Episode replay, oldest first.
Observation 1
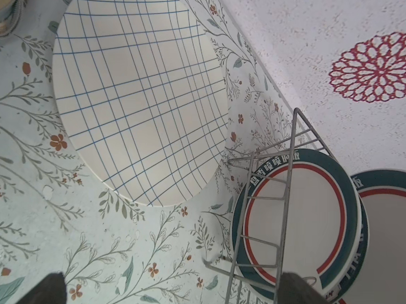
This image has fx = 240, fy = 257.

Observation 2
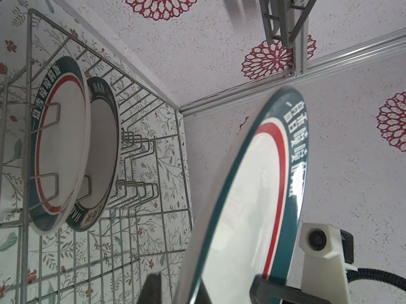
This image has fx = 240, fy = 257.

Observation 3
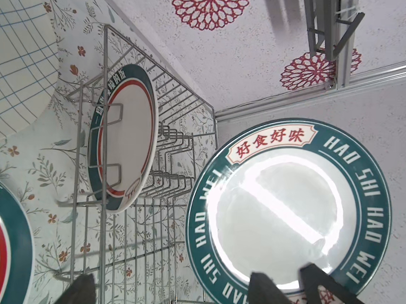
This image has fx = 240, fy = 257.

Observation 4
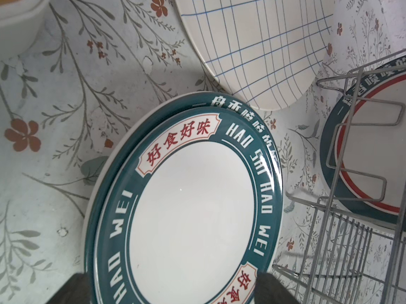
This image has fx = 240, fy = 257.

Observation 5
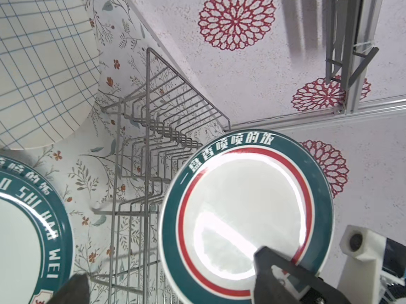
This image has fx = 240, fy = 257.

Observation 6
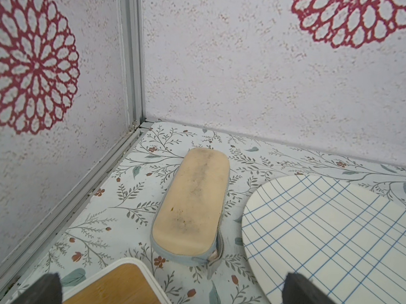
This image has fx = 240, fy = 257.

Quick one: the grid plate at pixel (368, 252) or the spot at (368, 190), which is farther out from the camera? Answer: My answer is the spot at (368, 190).
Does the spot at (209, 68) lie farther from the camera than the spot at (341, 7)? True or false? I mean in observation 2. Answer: True.
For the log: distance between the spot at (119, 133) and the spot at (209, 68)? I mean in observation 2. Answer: 22 inches or so.
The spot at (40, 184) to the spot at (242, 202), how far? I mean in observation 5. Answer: roughly 9 inches
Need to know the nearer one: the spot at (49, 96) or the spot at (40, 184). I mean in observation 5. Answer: Looks like the spot at (40, 184).
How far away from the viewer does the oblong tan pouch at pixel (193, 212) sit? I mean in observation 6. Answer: Depth: 11 inches.
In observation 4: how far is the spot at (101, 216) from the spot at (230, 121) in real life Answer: About 5 inches.
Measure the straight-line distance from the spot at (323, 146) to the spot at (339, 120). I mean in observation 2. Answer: It comes to 3 inches.
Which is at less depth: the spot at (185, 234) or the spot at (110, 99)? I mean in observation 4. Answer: Pretty sure it's the spot at (110, 99).
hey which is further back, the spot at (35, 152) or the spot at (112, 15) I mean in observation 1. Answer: I'd go with the spot at (112, 15).
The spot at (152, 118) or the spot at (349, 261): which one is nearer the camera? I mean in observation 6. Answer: Pretty sure it's the spot at (349, 261).
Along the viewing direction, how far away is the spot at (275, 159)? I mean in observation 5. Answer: That's 10 inches.
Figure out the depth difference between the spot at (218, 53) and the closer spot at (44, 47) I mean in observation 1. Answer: 8 inches farther.
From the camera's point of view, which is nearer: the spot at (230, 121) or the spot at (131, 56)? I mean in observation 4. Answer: The spot at (131, 56) is closer.
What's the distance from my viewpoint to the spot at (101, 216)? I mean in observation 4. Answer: It's about 5 inches away.
